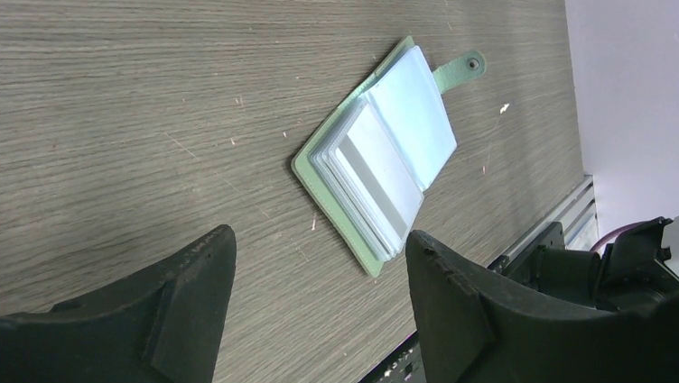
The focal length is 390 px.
Tell me how far into the scene point 311,98 sits, measured from the camera. No need to be exact.
=> ~24 centimeters
How far into the scene is point 286,325, counting from the camera? No need to be exact.
=> ~22 centimeters
How far from the camera would you say point 321,80 is? No need to be exact.
=> ~25 centimeters
Estimate the real-world distance between point 37,5 and point 311,98. No need to be exact.
=> ~14 centimeters
Point 355,164 further away than point 134,90? (yes/no)
=> yes
the depth at point 188,251? No need to be exact.
=> ~11 centimeters
